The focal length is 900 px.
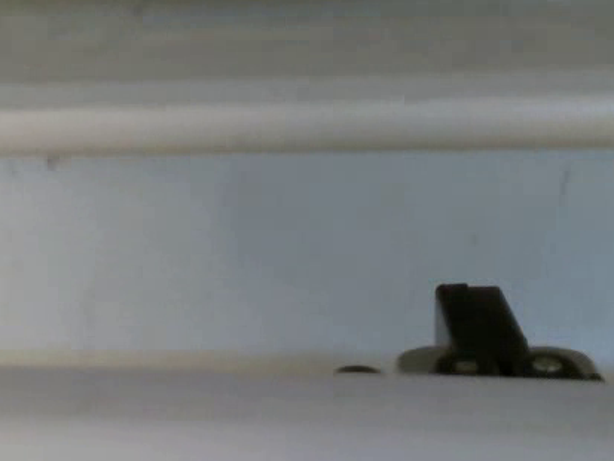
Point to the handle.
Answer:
[309, 442]

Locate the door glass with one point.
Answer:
(309, 228)

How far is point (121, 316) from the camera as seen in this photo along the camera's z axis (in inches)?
11.90

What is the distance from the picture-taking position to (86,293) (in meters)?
0.305

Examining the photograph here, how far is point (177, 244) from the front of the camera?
306 mm

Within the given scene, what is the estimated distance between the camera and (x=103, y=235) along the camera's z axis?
12.26 inches
